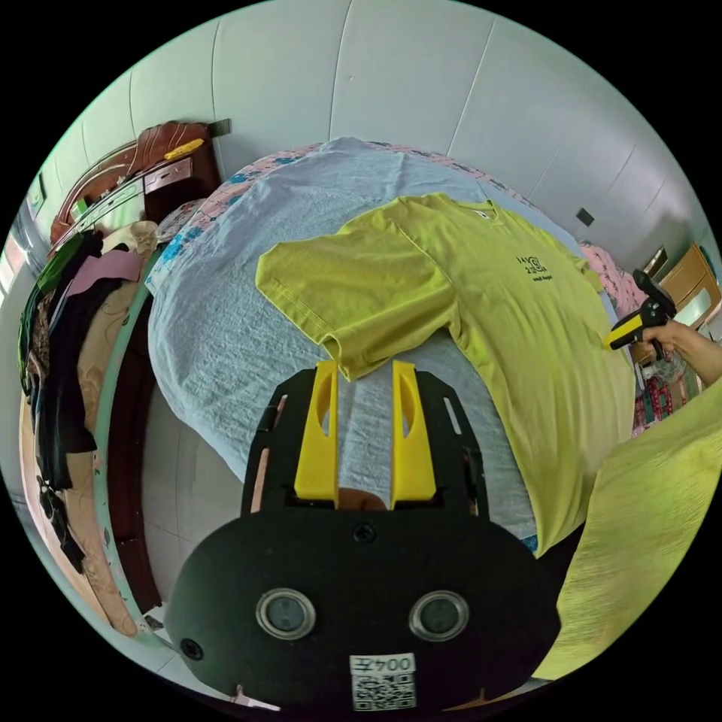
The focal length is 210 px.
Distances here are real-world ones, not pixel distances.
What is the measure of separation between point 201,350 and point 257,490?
7.99 inches

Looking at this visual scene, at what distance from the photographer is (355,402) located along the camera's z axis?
0.643 ft

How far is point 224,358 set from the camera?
193 mm

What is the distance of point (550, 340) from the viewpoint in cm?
26.6

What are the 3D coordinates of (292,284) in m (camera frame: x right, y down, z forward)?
(-0.085, -0.096, 0.229)

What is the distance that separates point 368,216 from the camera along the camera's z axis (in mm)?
289

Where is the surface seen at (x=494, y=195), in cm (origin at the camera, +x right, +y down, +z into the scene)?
(45.9, -60.2, 51.4)

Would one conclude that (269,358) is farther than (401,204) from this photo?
No

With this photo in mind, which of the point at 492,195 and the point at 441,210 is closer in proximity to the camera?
the point at 441,210

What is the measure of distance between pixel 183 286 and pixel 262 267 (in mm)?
114

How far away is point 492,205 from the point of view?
43.4 centimetres

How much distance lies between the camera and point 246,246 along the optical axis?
252mm

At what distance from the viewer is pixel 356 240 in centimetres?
26.7

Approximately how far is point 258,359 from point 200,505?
1148 mm

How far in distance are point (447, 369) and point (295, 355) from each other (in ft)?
0.530

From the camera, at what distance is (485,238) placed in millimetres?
346

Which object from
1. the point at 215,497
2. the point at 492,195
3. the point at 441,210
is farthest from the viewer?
the point at 215,497

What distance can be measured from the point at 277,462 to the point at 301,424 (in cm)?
1.8

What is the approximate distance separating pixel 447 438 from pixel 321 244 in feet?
0.824

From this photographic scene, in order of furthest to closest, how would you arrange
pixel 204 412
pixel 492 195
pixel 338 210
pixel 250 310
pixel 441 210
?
1. pixel 492 195
2. pixel 441 210
3. pixel 338 210
4. pixel 250 310
5. pixel 204 412

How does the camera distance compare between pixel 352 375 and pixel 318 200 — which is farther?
pixel 318 200

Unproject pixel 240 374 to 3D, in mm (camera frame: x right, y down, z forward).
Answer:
(-123, 7, 189)

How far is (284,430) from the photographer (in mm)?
78
